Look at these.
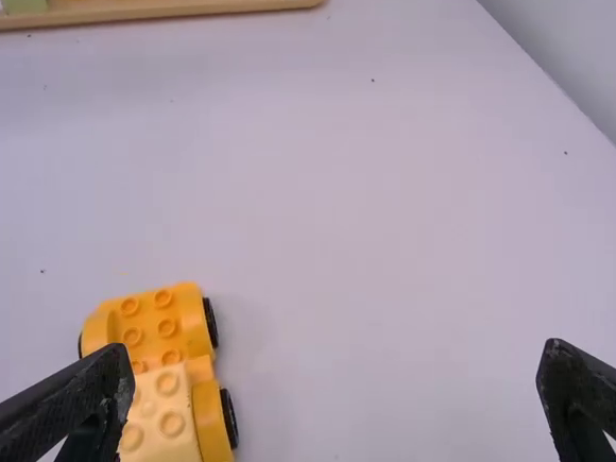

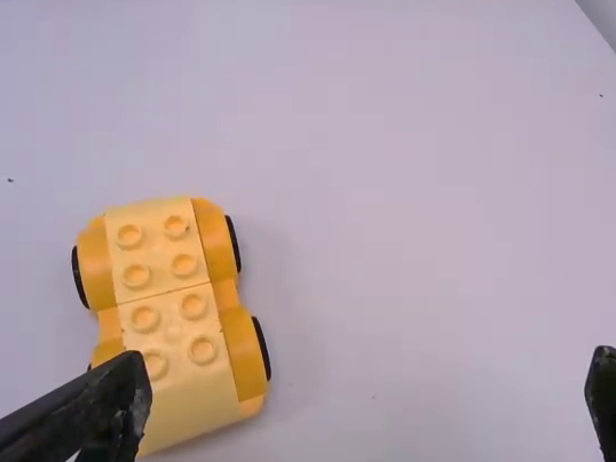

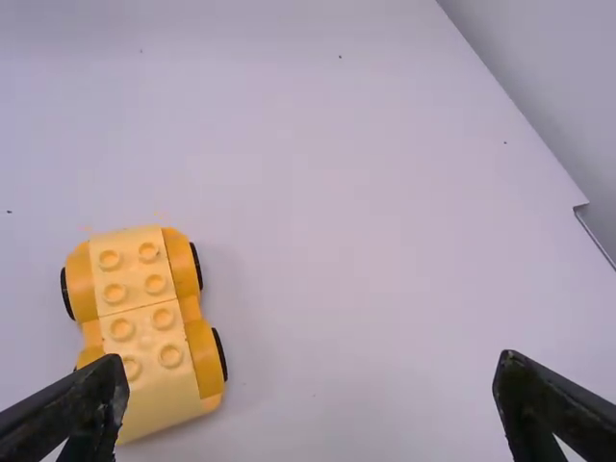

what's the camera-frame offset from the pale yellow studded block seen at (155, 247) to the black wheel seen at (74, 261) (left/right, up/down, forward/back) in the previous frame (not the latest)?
3.2 cm left; 0.5 cm down; 0.3 cm forward.
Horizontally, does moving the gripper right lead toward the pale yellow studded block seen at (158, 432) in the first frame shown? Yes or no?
No.
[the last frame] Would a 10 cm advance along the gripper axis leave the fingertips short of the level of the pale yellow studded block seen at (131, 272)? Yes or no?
No.
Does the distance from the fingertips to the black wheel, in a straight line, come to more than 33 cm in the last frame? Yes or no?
No.
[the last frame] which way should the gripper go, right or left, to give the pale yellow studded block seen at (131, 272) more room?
Right.
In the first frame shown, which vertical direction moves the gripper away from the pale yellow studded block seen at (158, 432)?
Up.
